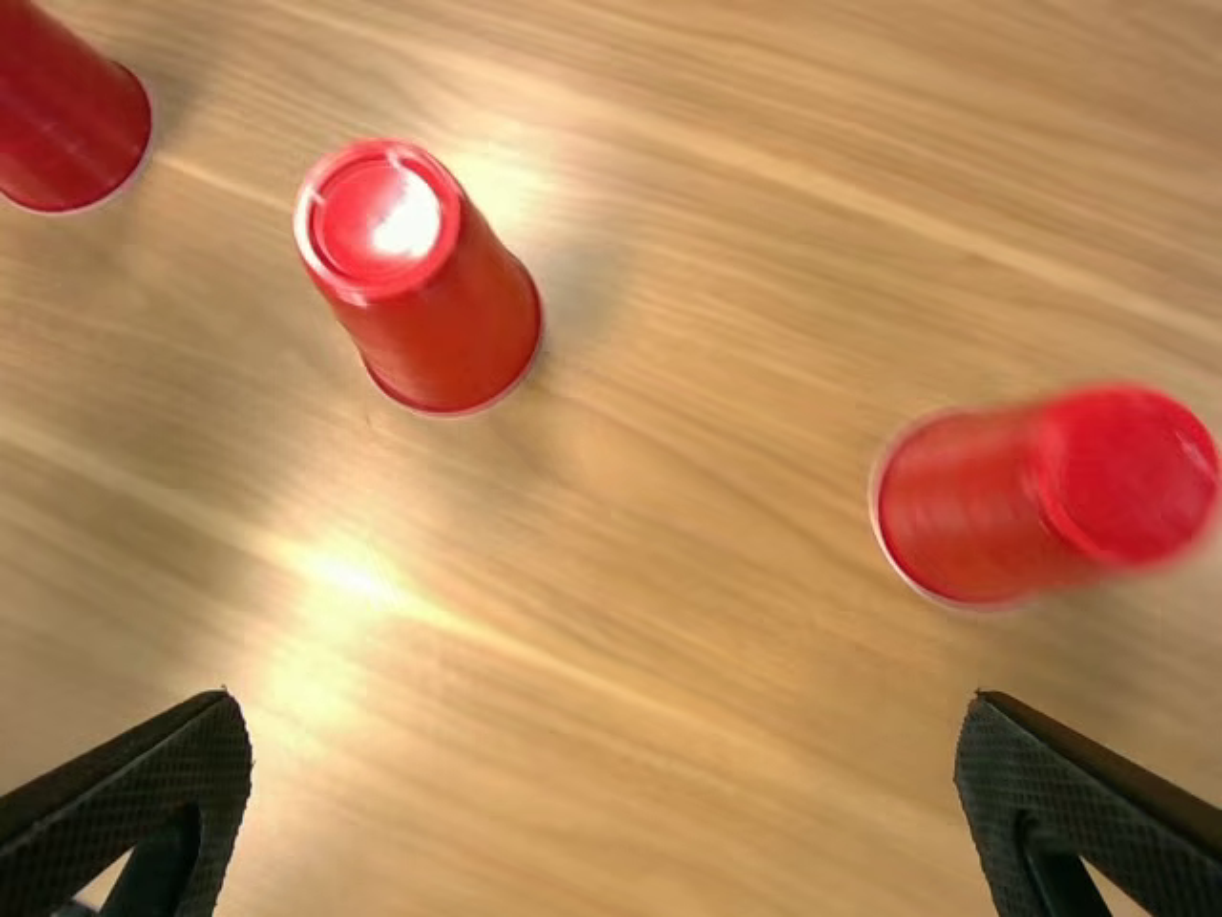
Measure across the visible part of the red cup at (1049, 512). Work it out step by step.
Physical size ≈ 6.7 cm
Edges: (1032, 406), (1061, 586)
Size in the image = sqrt((1061 - 1032)^2 + (586 - 406)^2) = 182 px
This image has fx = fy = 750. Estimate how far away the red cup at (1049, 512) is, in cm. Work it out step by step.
Distance = focal length * physical size / size in the image = 750 * 6.7 / 182 = 27.6 cm
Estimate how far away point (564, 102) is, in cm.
39.4
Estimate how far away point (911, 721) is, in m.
0.339
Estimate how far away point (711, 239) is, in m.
0.379
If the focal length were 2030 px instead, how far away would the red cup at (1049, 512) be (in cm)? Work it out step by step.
Distance = focal length * physical size / size in the image = 2030 * 6.7 / 182 = 74.7 cm
